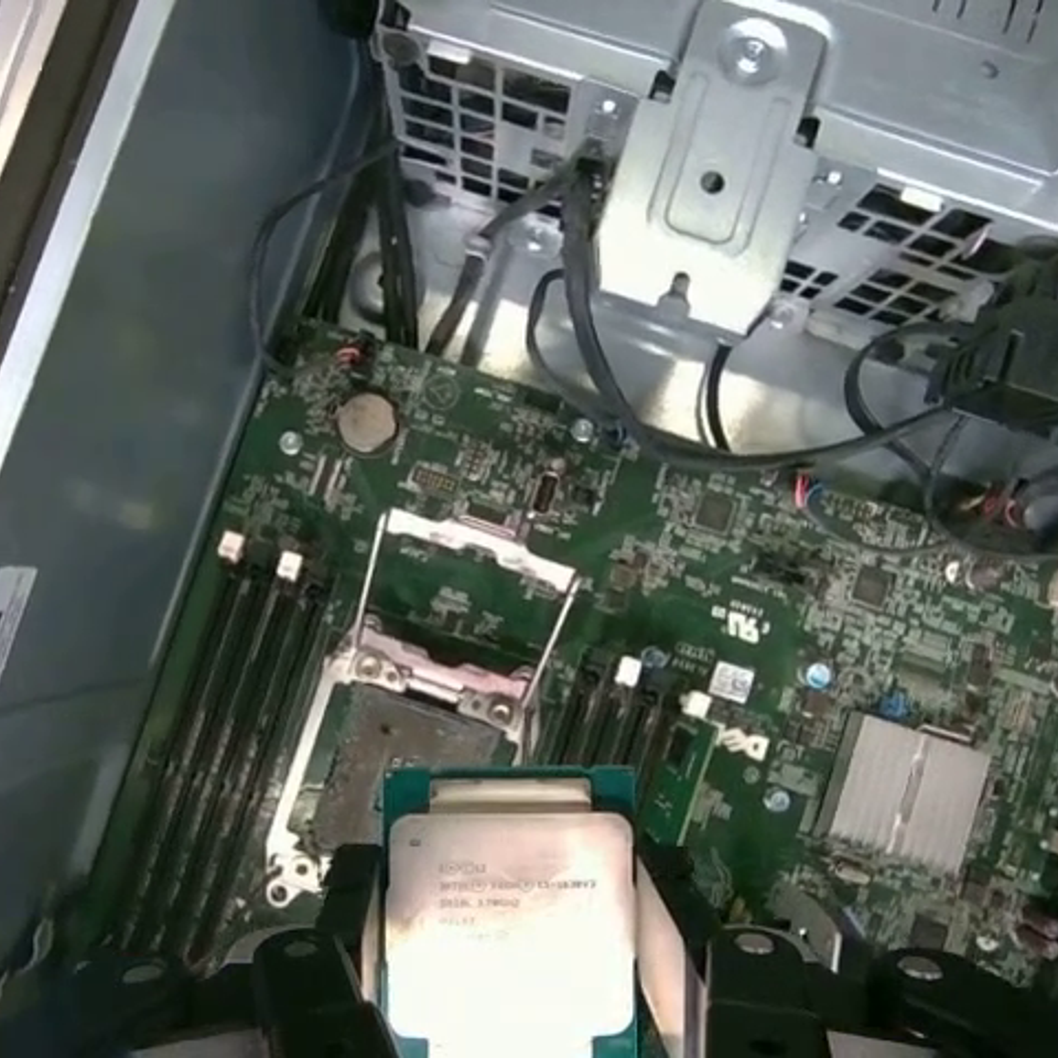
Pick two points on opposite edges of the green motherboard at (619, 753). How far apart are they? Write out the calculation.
Actual size ≈ 30.2 cm
Edges: (176, 625), (1040, 875)
Apparent size = √((1040 - 176)² + (875 - 625)²) = 899 px
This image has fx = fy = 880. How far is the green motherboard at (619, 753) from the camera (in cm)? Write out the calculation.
Depth = focal length × actual size / apparent size = 880 × 30.2 / 899 = 29.6 cm
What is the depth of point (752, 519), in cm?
29.9
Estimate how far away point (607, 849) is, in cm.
15.4
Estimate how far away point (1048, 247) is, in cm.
23.2
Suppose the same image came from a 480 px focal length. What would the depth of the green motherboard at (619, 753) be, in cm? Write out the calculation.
Depth = focal length × actual size / apparent size = 480 × 30.2 / 899 = 16.1 cm
